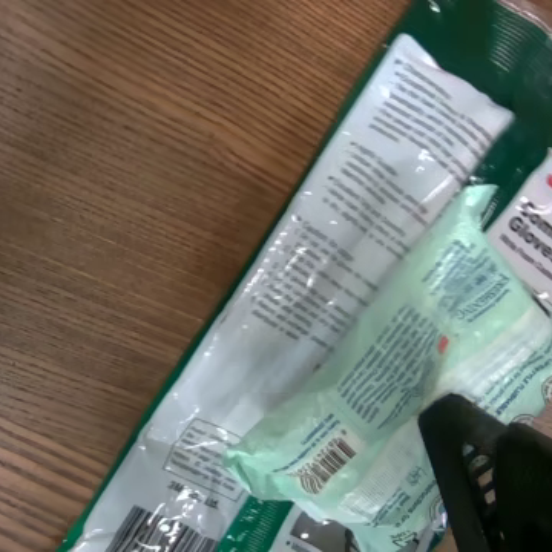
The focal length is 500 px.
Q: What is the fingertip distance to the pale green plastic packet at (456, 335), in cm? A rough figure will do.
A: 10cm.
